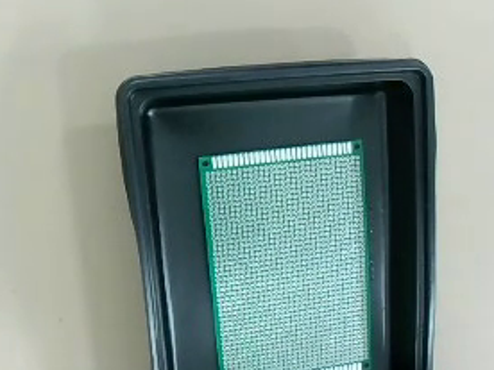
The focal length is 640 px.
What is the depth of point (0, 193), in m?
0.290
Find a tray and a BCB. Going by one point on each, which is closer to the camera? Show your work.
Tray: at (154, 297), depth ≈ 27.4 cm
BCB: at (285, 267), depth ≈ 30.5 cm
Compare the depths: 27.4 < 30.5
Answer: tray
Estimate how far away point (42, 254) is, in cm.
29.7
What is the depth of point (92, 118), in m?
0.287
